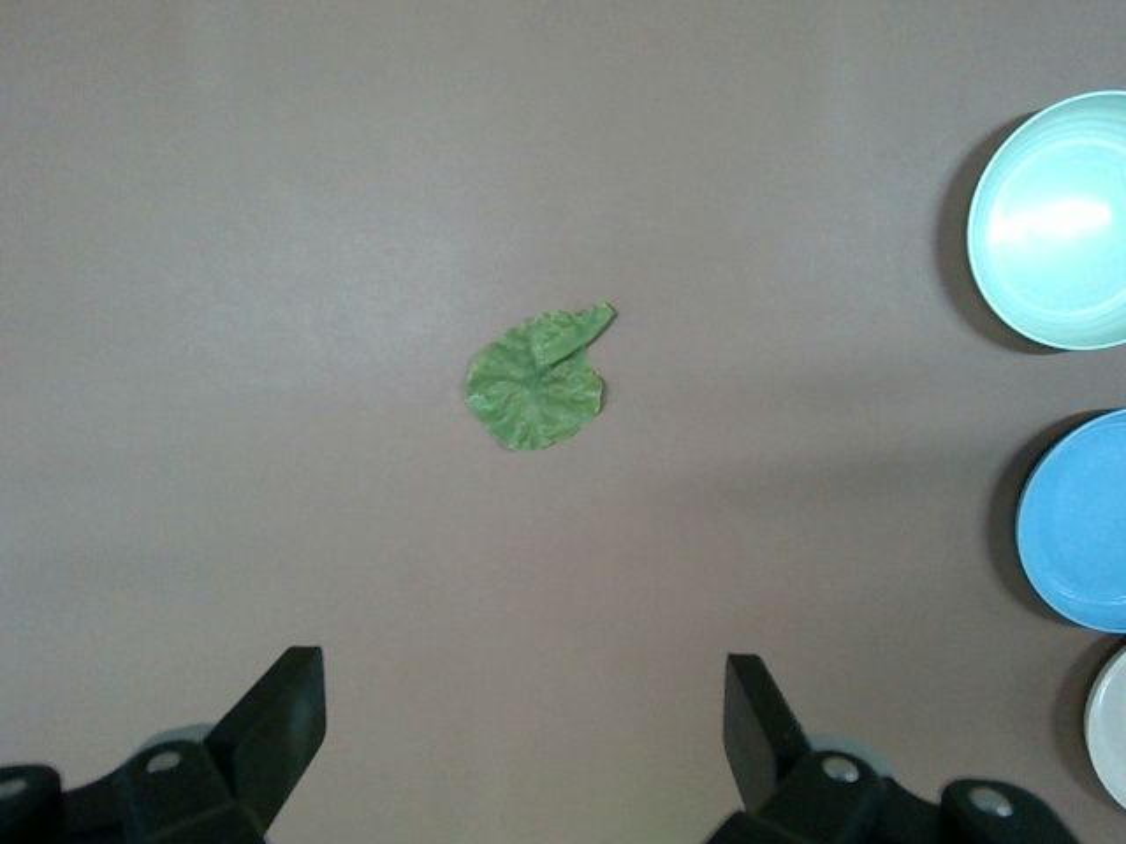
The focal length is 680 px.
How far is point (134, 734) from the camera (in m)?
0.648
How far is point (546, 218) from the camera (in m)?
0.568
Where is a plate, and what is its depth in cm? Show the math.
Location: (1045, 232)
Edge pixels: (1046, 109), (1046, 343)
Span in pixels = 343 - 109 = 234 px
Actual span ≈ 18.5 cm
Distance from the camera = focal length · actual span / span in pixels = 680 · 18.5 / 234 = 53.8 cm
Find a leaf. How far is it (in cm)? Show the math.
Location: (533, 387)
Edge pixels: (525, 324), (575, 431)
Span in pixels = √((575 - 525)² + (431 - 324)²) = 118 px
Actual span ≈ 10.1 cm
Distance from the camera = focal length · actual span / span in pixels = 680 · 10.1 / 118 = 58.2 cm
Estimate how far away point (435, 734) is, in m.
0.638
